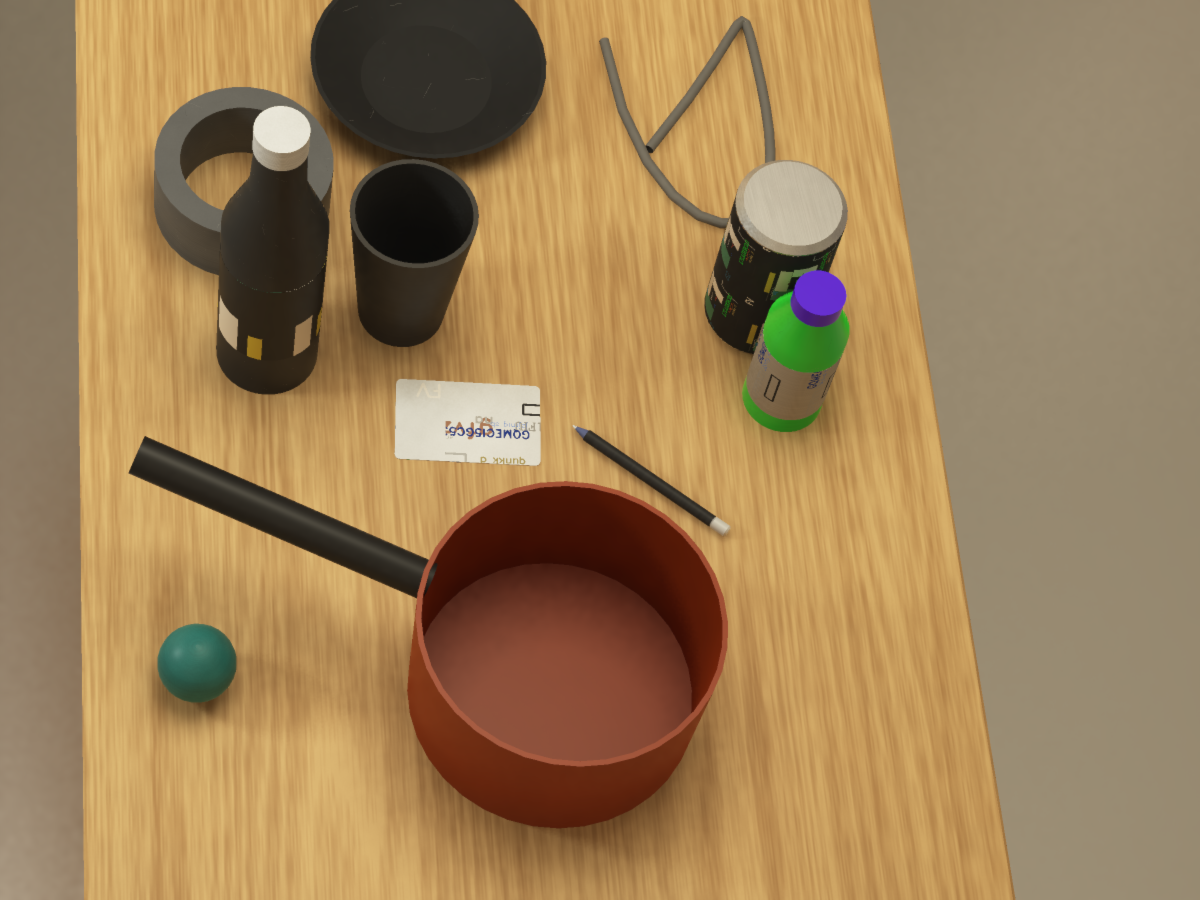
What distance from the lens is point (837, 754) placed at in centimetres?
171.9

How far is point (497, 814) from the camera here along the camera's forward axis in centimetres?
167.3

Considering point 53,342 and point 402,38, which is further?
point 53,342

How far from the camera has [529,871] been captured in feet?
5.45

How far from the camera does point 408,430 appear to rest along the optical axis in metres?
1.78

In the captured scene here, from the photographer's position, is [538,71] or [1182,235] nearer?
[538,71]

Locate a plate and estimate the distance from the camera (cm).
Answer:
(429, 72), 190.3 cm

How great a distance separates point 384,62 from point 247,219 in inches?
11.34

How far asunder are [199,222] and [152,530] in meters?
0.19

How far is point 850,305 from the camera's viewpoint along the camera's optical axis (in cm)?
186.6

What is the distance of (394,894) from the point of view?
1.64m

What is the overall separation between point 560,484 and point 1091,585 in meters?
0.96

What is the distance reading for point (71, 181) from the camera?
2.58 m

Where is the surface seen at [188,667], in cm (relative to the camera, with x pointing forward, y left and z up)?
(164.9, 22.4, -11.9)

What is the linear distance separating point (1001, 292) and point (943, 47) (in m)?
0.26

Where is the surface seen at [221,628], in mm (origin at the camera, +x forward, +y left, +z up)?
(1706, 214, -101)

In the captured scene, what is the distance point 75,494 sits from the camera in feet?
8.00

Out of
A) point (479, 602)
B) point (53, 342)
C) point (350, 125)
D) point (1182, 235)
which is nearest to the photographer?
point (479, 602)
